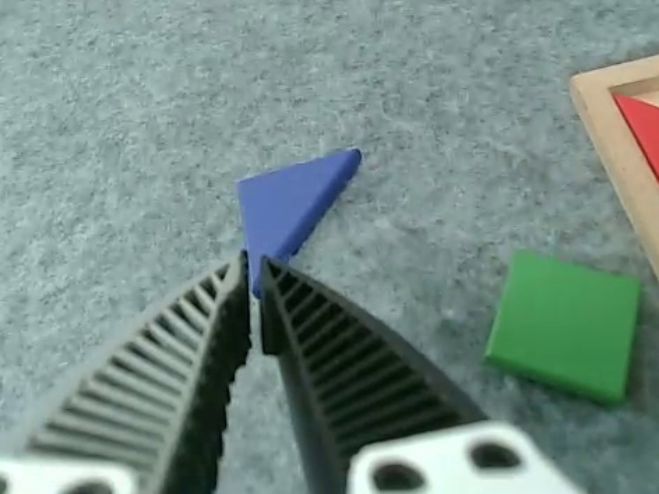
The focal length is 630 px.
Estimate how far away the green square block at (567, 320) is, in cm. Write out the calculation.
True size ≈ 3.3 cm
Edges: (552, 384), (581, 267)
Size in the image = √((581 - 552)² + (384 - 267)²) = 121 px
Distance from the camera = focal length · true size / size in the image = 630 · 3.3 / 121 = 17.2 cm
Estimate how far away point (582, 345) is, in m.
0.17
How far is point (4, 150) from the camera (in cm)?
27.2
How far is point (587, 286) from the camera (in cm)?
17.4
